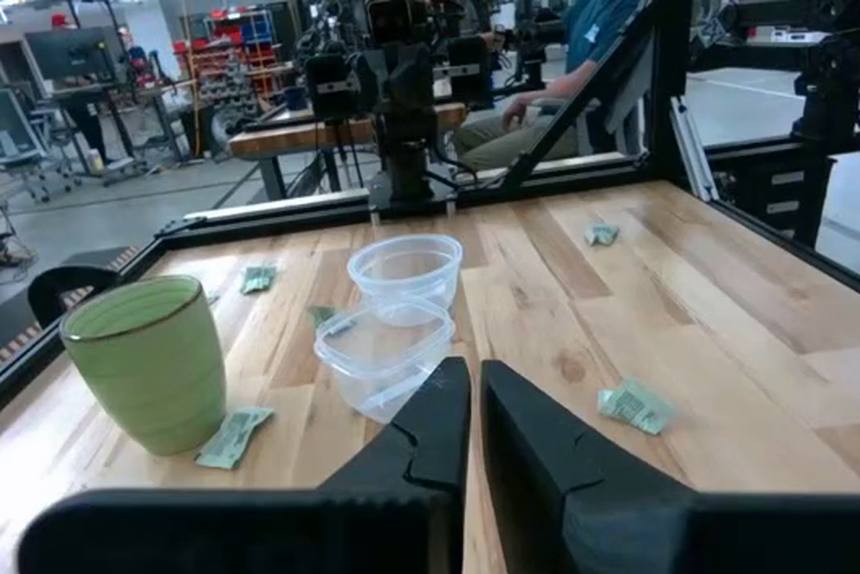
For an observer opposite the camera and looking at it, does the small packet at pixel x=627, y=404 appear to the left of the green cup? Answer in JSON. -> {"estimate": "yes"}
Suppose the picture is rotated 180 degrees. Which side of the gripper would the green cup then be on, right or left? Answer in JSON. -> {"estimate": "right"}
